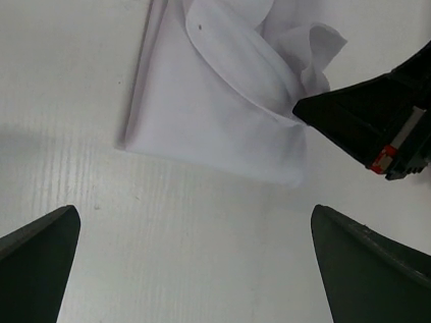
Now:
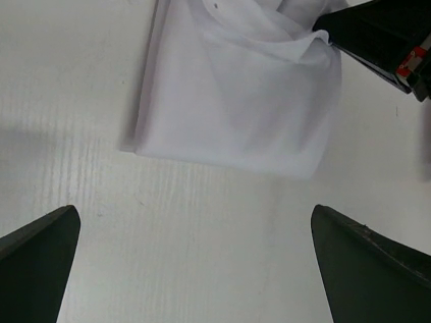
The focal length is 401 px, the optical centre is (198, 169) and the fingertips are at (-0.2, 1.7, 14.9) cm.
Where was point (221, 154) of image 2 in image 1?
[213, 154]
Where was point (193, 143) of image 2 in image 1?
[185, 142]
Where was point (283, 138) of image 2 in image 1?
[270, 146]
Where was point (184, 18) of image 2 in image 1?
[176, 30]
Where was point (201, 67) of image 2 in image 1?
[192, 74]
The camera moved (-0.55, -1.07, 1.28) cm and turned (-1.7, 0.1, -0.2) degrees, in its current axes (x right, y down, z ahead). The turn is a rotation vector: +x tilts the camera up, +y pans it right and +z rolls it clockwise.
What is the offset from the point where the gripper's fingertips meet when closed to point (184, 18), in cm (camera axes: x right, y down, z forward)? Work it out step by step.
Match in image 1: (176, 30)
Lens distortion: small
Without the rotation = (176, 30) rotated by (1.7, -0.1, 0.2) degrees = (176, 16)
Disparity in x = 176 - 184 = -8 px, too small to triangulate
Estimated depth ≈ 25.6 cm
Right of the camera = (x - centre x) · depth / focal length = (184 - 198) · 25.6 / 401 = -0.9 cm
Down from the camera = (y - centre y) · depth / focal length = (18 - 169) · 25.6 / 401 = -9.6 cm
Offset = (right, down, depth) - fingertips = (-0.9, -9.6, 25.6) - (-0.2, 1.7, 14.9) = (-0.7, -11.3, 10.7) cm
Would the fingertips close on that exact spot? no
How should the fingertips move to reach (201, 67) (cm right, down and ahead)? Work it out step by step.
Match in image 1: (192, 74)
Lens distortion: small
Without the rotation = (192, 74) rotated by (1.7, -0.1, 0.2) degrees = (192, 61)
Disparity in x = 192 - 201 = -9 px, too small to triangulate
Estimated depth ≈ 27.3 cm
Right of the camera = (x - centre x) · depth / focal length = (201 - 198) · 27.3 / 401 = 0.2 cm
Down from the camera = (y - centre y) · depth / focal length = (67 - 169) · 27.3 / 401 = -6.9 cm
Offset = (right, down, depth) - fingertips = (0.2, -6.9, 27.3) - (-0.2, 1.7, 14.9) = (0.4, -8.6, 12.4) cm
Would the fingertips close on that exact spot? no
